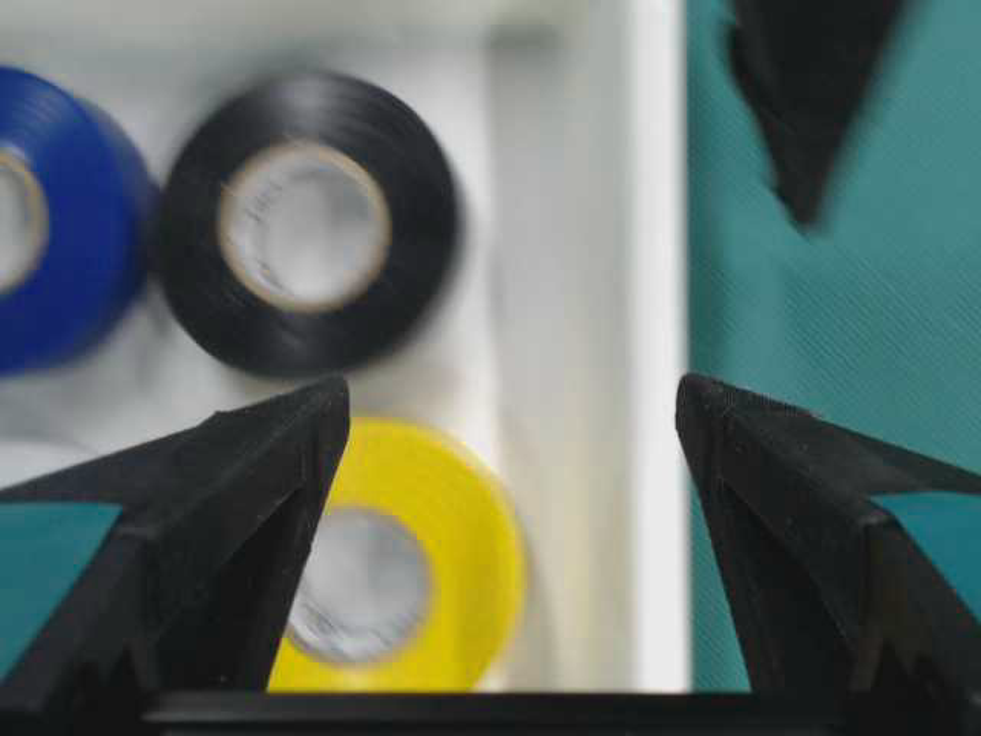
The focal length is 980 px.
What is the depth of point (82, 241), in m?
0.220
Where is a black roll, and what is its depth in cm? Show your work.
Pixel: (307, 223)
Edge pixels: (238, 365), (376, 88)
Apparent span = sqrt((376 - 238)**2 + (365 - 88)**2) = 309 px
True span ~ 6.7 cm
Depth = focal length * true span / apparent span = 980 * 6.7 / 309 = 21.2 cm
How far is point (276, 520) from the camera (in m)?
0.140
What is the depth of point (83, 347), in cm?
22.8
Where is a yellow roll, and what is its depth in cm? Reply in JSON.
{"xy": [405, 560], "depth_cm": 22.9}
